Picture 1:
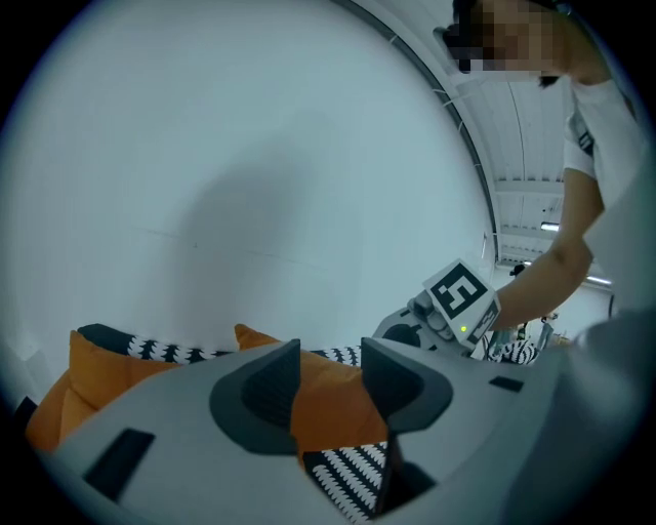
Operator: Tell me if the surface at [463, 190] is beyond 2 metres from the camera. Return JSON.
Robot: {"estimate": false}
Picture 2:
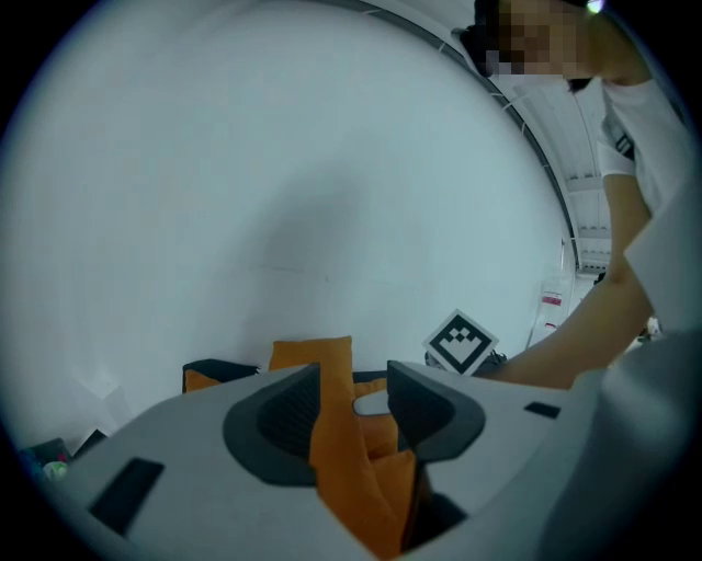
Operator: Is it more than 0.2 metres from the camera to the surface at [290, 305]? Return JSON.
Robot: {"estimate": true}
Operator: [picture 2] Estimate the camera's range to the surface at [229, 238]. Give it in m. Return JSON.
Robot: {"estimate_m": 0.359}
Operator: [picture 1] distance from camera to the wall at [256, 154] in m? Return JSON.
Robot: {"estimate_m": 0.340}
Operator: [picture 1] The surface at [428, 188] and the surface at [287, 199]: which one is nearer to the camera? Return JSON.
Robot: {"estimate": "surface at [287, 199]"}
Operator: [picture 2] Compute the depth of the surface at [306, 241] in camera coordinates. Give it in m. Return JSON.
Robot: {"estimate_m": 0.420}
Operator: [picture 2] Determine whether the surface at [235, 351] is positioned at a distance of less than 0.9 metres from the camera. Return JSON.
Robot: {"estimate": true}
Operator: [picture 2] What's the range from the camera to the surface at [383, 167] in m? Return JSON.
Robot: {"estimate_m": 0.460}
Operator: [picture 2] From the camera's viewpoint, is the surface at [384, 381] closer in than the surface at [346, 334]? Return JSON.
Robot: {"estimate": true}
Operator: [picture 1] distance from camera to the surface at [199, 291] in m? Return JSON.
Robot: {"estimate_m": 0.322}
